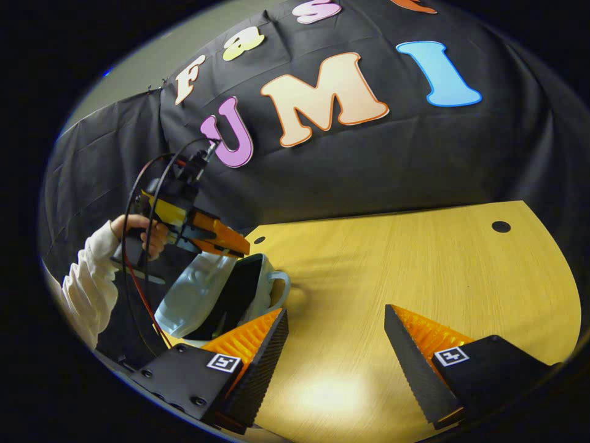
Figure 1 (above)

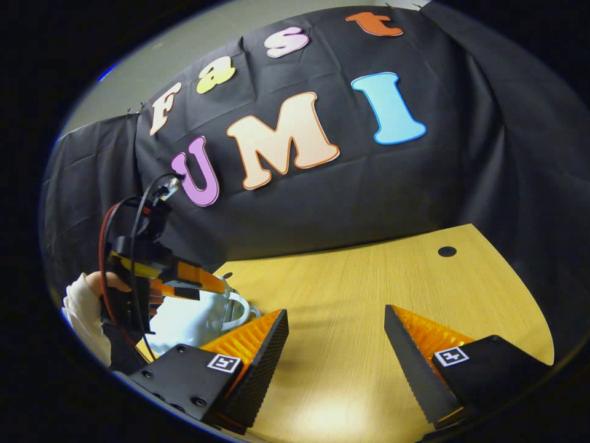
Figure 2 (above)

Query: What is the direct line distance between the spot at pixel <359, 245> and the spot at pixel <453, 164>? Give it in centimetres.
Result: 47.5 centimeters.
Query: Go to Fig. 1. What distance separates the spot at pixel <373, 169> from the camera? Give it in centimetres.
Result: 56.1 centimeters.
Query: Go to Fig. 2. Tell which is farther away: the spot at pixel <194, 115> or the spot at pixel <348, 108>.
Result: The spot at pixel <194, 115>.
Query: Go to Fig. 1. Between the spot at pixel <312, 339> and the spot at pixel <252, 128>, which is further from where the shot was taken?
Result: The spot at pixel <252, 128>.
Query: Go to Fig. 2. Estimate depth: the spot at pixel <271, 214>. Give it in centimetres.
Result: 74.8 centimeters.
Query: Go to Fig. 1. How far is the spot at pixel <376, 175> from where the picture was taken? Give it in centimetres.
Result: 56.7 centimeters.
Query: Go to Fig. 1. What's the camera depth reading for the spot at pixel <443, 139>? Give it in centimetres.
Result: 40.1 centimeters.
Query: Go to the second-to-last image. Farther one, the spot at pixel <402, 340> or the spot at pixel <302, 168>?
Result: The spot at pixel <302, 168>.
